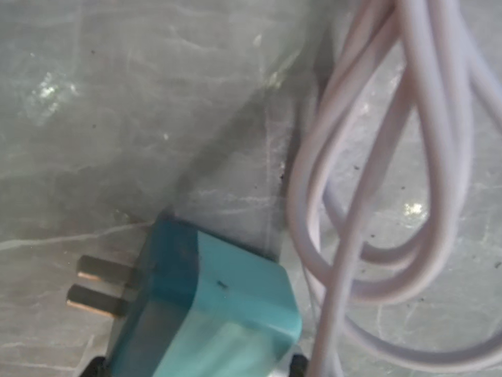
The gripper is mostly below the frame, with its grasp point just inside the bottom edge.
Input: How far left or right, up or down, and forward or back must the fingertips move to reach the teal plug adapter @ x=205, y=313? Answer in mm.
Output: 1 millimeter to the right, 20 millimeters up, 1 millimeter forward
